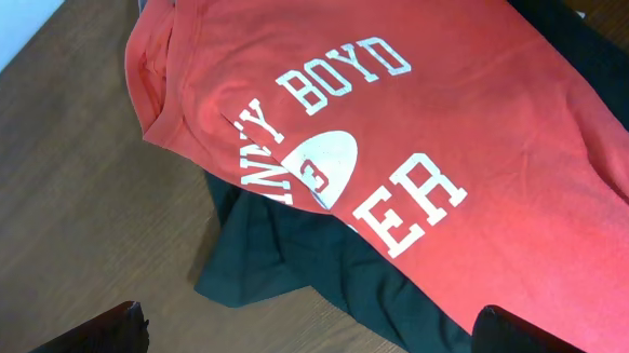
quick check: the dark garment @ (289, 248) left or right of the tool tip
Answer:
left
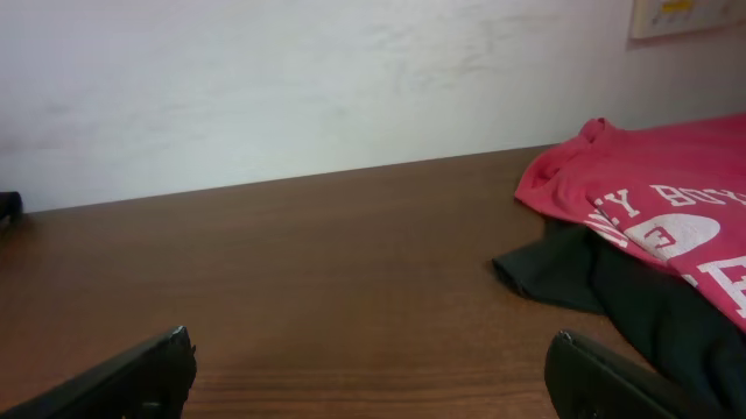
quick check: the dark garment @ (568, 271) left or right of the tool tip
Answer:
right
